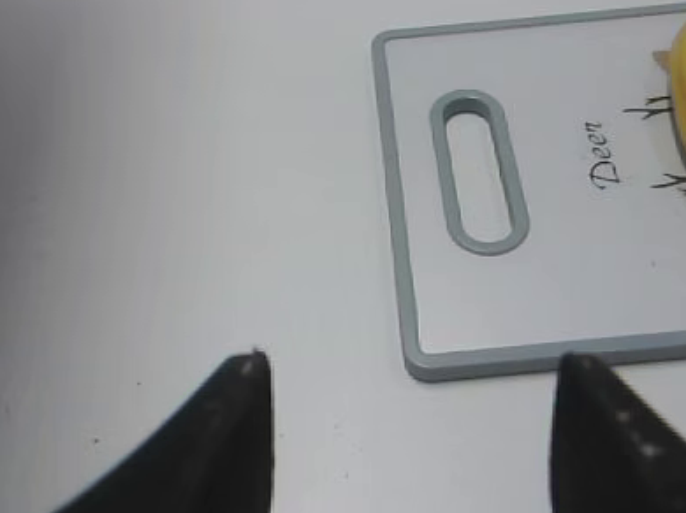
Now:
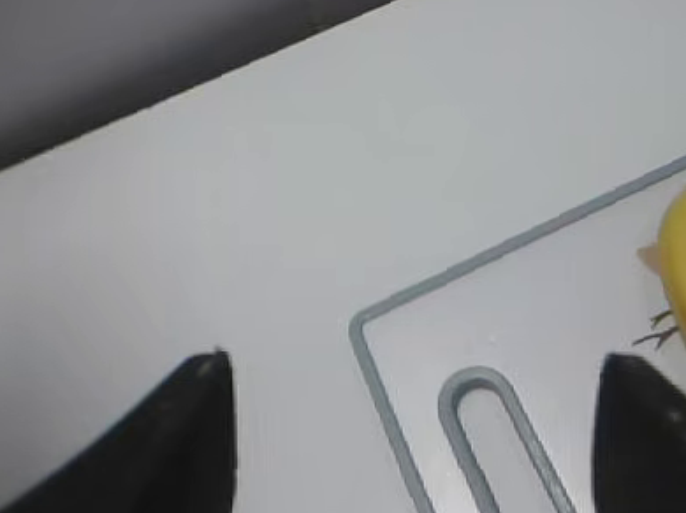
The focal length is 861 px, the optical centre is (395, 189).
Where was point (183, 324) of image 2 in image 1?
[226, 4]
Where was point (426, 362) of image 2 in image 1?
[433, 79]
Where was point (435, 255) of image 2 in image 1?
[470, 15]
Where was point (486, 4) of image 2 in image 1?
out of view
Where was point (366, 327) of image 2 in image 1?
[389, 43]
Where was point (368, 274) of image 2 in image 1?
[405, 13]
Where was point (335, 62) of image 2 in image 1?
out of view
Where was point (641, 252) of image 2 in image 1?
[655, 53]
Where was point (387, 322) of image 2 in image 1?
[409, 44]
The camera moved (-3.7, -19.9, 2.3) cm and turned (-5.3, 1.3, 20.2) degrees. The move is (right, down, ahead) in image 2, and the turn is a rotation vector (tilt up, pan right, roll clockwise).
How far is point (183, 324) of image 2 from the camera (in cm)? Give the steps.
Same point in image 1: (226, 4)
Lens distortion: small
With the camera's turn undone = (226, 4) rotated by (5.3, -1.3, -20.2) degrees = (133, -5)
Disparity in y = -5 - 324 = -329 px
Pixels from centre = -5 - 189 = -194 px
Depth = (focal length × move down - pixels from centre × move ahead) / disparity = (861 × (-19.9) - (-194) × 2.3) / (-329) = (-17133.9 - (-446.2)) / (-329) = -16687.7 / (-329) = 50.7 cm
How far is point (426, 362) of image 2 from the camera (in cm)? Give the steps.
Same point in image 1: (433, 79)
Lens distortion: small
With the camera's turn undone = (433, 79) rotated by (5.3, -1.3, -20.2) degrees = (359, -5)
Disparity in y = -5 - 362 = -367 px
Pixels from centre = -5 - 189 = -194 px
Depth = (focal length × move down - pixels from centre × move ahead) / disparity = (861 × (-19.9) - (-194) × 2.3) / (-367) = (-17133.9 - (-446.2)) / (-367) = -16687.7 / (-367) = 45.5 cm
